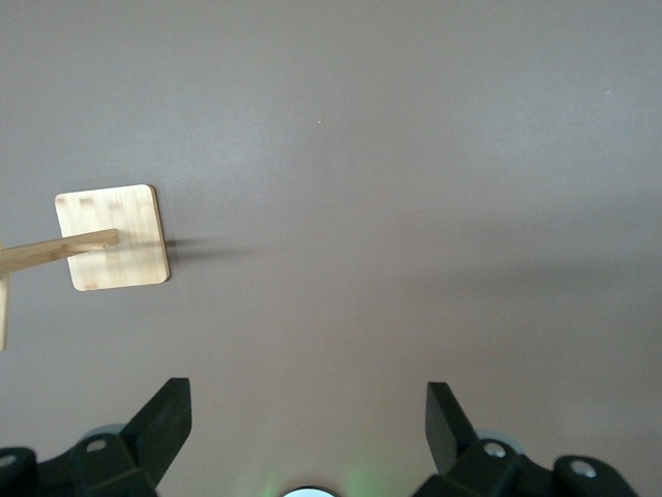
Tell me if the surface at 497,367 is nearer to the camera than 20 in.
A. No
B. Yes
A
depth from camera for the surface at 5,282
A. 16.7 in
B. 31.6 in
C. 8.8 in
A
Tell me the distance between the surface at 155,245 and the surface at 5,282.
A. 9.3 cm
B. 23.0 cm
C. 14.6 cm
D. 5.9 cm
B
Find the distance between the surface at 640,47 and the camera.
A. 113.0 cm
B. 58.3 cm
B
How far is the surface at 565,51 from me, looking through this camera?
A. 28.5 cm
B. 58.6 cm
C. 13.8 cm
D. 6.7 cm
B
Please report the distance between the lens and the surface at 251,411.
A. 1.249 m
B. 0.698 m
B
